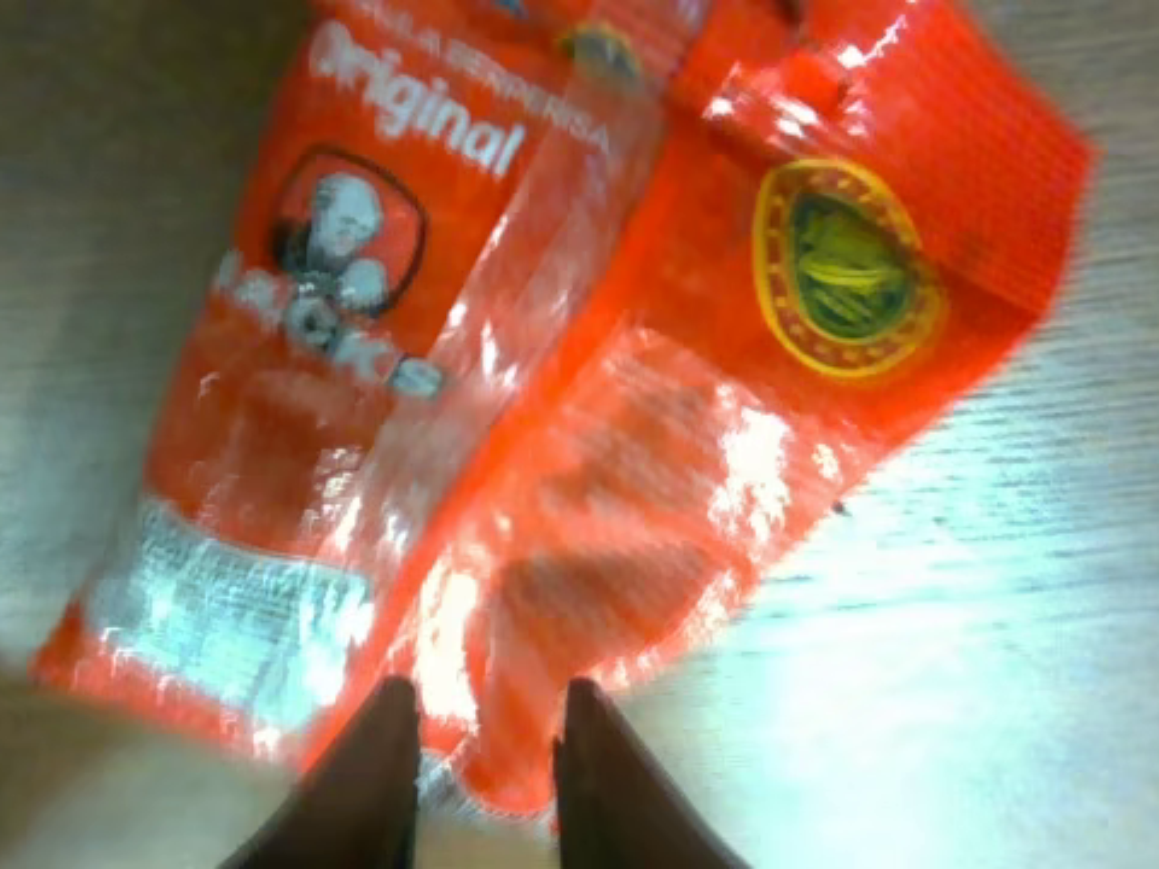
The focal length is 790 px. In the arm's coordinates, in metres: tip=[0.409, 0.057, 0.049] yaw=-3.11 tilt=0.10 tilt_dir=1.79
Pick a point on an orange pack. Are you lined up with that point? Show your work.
Orange pack: at (389, 534)
Going straight down, the gripper lands at: (480, 582)
Gap right in the picture ≈ -0.013 m
Gap up in the picture ≈ 0.010 m
Picture right, in the arm's axes = (cos(yaw), sin(yaw)) = (cos(-3.11), sin(-3.11)) = (-1.000, -0.032)
Picture up, in the arm's axes = (-sin(yaw), cos(yaw)) = (0.032, -1.000)
Move = gap right × picture right + gap up × picture up = -0.013 × (-1.000, -0.032) + 0.010 × (0.032, -1.000) = (0.013, -0.010) m
Goal = tip + move = (0.409, 0.057) + (0.013, -0.010) = (0.422, 0.047) m
Length of the move = √(0.013² + (-0.010)²) = 0.016 m
Lined up (within 0.02 m)? 0.016 < 0.02, so yes
